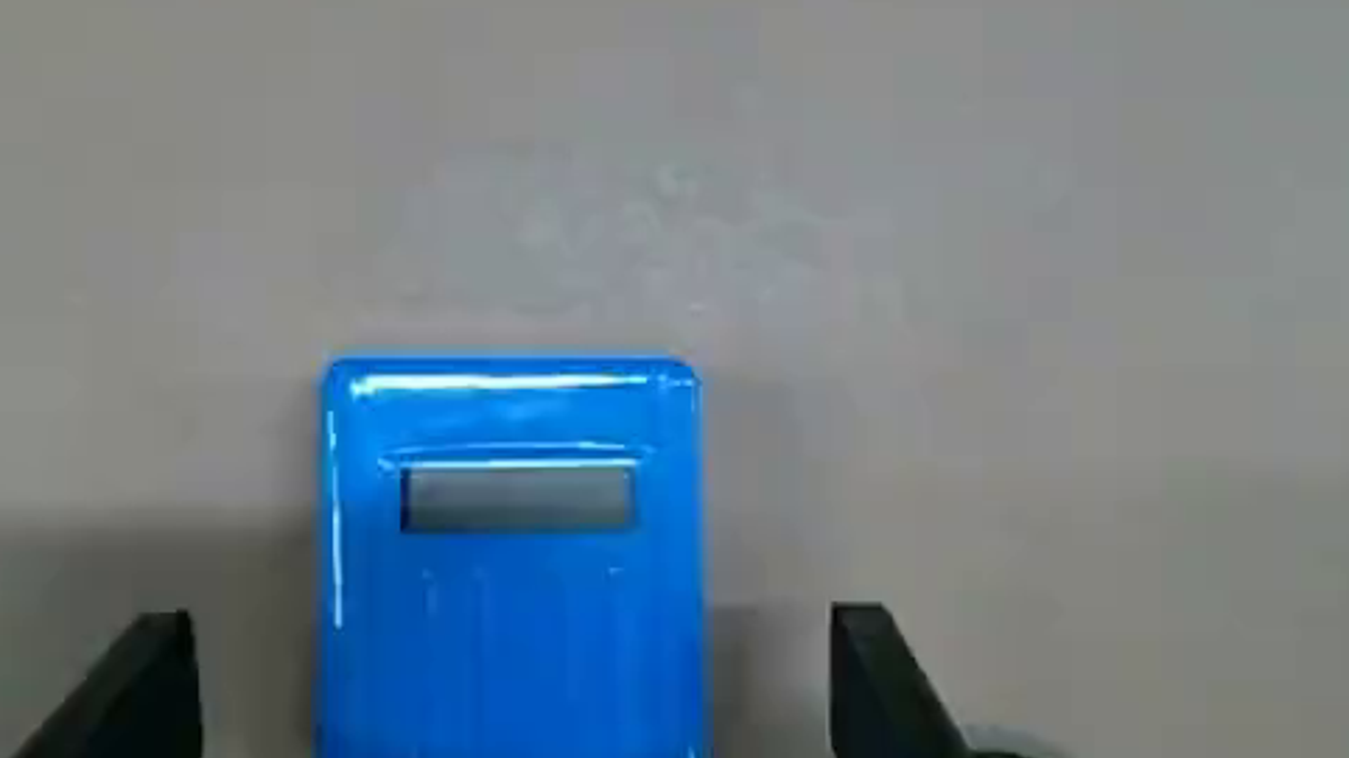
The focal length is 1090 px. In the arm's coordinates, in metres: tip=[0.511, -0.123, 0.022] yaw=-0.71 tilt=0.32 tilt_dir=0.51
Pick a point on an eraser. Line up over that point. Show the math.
Eraser: at (510, 611)
Going straight down, the gripper lands at: (523, 616)
Offset right in the picture ≈ -0.003 m
Offset up in the picture ≈ 0.003 m
Picture right, in the arm's axes = (cos(yaw), sin(yaw)) = (cos(-0.71), sin(-0.71)) = (0.758, -0.652)
Picture up, in the arm's axes = (-sin(yaw), cos(yaw)) = (0.652, 0.758)
Move = offset right × picture right + offset up × picture up = -0.003 × (0.758, -0.652) + 0.003 × (0.652, 0.758) = (0.000, 0.004) m
Goal = tip + move = (0.511, -0.123) + (0.000, 0.004) = (0.511, -0.119) m
Length of the move = √(0.000² + 0.004²) = 0.004 m
Lined up to begin with (within 0.02 m)? 0.004 < 0.02, so yes
